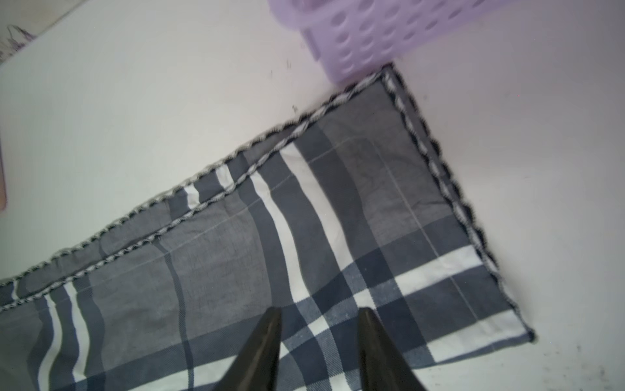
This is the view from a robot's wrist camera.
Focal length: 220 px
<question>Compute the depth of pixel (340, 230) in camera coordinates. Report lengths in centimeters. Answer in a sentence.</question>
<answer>Pixel (340, 230) lies at roughly 18 centimeters from the camera.</answer>
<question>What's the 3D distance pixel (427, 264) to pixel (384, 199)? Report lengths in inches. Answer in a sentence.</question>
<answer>In the real scene, pixel (427, 264) and pixel (384, 199) are separated by 2 inches, point to point.</answer>
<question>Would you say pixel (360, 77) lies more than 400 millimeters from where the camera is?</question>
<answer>No</answer>
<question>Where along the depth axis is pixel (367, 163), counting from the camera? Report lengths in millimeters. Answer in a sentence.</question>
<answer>The depth of pixel (367, 163) is 178 millimeters.</answer>
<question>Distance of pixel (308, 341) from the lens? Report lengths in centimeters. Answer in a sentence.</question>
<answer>Along the camera's viewing axis, pixel (308, 341) is 19 centimeters out.</answer>
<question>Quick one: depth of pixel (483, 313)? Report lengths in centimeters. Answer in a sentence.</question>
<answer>The range from the camera to pixel (483, 313) is 16 centimeters.</answer>
